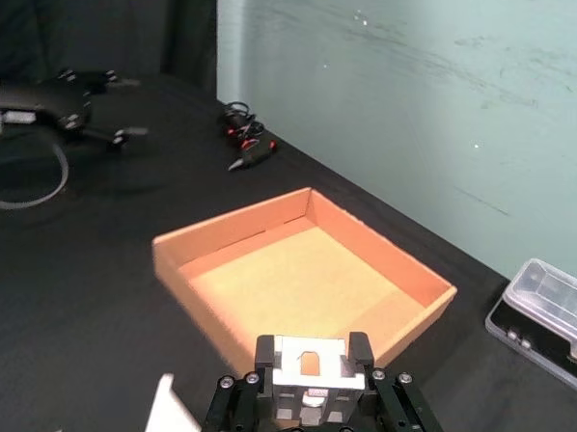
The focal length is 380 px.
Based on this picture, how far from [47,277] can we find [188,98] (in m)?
0.501

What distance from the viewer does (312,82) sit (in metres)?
0.941

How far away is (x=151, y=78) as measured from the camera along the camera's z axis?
0.809 meters

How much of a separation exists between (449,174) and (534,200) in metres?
0.153

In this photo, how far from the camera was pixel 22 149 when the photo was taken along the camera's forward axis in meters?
0.487

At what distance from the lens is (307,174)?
57.4cm

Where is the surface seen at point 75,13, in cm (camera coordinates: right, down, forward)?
(-43.3, -41.4, 76.2)

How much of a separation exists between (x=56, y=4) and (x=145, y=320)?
74.5 cm

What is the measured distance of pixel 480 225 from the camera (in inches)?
28.49

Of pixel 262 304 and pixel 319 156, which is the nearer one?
pixel 262 304

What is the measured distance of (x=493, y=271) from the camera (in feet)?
1.487

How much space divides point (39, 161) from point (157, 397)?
1.257 feet

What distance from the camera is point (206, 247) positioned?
0.384m

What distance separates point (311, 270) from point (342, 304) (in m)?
0.051

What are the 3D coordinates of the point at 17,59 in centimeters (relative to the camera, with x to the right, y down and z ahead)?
(-54.5, -31.7, 75.3)

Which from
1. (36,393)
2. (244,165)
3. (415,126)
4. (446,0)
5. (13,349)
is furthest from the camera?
(415,126)

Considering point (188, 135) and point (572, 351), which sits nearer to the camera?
point (572, 351)

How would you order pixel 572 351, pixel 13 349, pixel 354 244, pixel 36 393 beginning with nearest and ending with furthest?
1. pixel 36 393
2. pixel 13 349
3. pixel 572 351
4. pixel 354 244

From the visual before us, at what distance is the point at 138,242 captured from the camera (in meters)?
0.388

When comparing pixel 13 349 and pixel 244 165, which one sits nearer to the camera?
pixel 13 349

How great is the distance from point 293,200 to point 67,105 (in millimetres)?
251

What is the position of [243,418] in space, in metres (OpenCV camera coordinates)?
(-0.014, 0.064, 0.120)

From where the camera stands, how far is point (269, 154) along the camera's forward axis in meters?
0.596
